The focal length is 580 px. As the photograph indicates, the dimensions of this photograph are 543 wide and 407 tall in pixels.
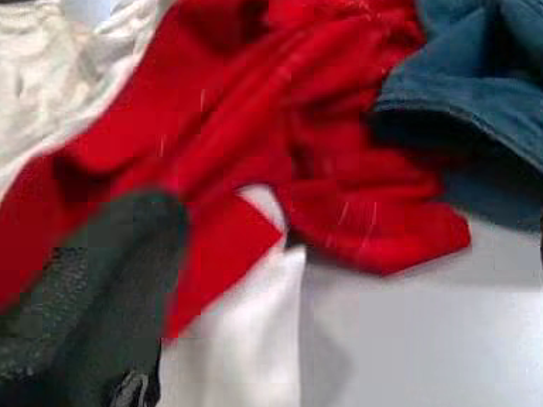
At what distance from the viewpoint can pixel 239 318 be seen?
0.180 m

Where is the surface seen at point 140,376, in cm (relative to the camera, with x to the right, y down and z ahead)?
(-1.8, 2.4, 8.5)

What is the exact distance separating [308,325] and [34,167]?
0.109 metres

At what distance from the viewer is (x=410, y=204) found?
0.267 meters

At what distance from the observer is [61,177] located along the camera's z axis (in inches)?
7.31

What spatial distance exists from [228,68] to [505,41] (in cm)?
17.8

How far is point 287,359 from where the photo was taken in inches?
6.92

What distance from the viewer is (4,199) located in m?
0.173

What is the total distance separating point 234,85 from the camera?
0.239m

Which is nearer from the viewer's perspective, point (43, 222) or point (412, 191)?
point (43, 222)

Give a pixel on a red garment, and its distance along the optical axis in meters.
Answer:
(256, 109), 0.233 meters

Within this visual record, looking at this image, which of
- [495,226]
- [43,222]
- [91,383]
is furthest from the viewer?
[495,226]

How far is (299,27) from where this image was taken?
0.279m

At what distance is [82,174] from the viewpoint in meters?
0.192

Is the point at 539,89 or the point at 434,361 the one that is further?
the point at 539,89

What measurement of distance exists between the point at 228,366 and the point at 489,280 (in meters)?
0.119

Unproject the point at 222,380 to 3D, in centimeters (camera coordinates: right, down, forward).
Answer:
(-1.4, 5.1, 17.0)

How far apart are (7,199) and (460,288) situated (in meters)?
0.165
